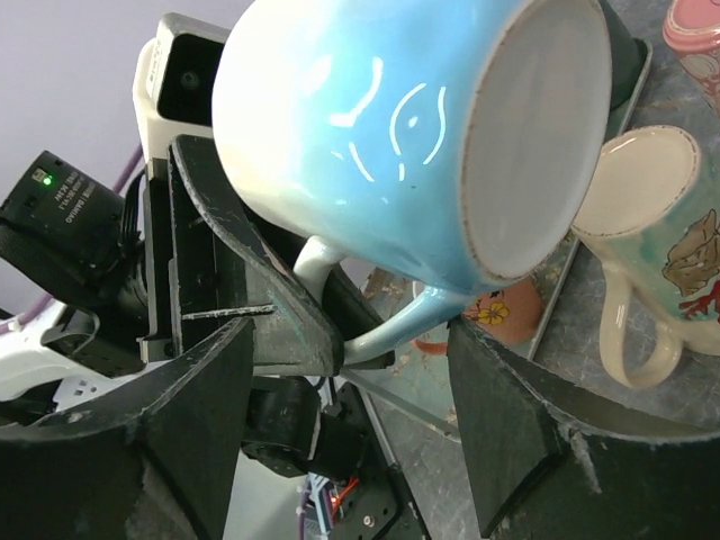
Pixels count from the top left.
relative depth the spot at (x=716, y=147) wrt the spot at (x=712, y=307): 10.9cm.
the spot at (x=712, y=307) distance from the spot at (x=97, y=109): 66.1cm.
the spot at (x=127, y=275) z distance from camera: 27.0cm.
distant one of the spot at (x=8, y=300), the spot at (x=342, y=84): The spot at (x=8, y=300).
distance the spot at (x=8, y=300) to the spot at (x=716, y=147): 84.6cm.
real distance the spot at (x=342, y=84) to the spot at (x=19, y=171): 66.7cm.
